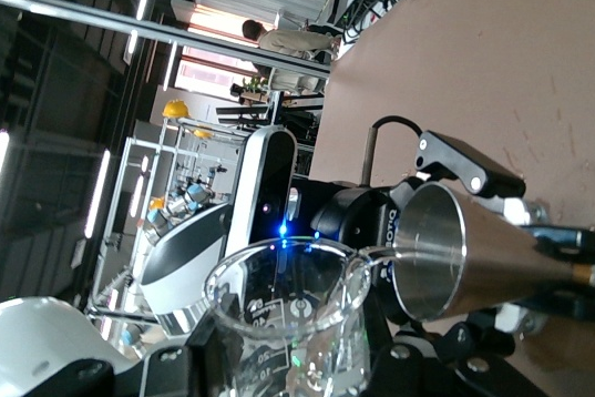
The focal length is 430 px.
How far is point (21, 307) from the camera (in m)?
0.422
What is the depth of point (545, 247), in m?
0.163
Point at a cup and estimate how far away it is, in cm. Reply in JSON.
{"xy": [285, 298], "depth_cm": 16.2}
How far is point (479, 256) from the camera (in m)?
0.140
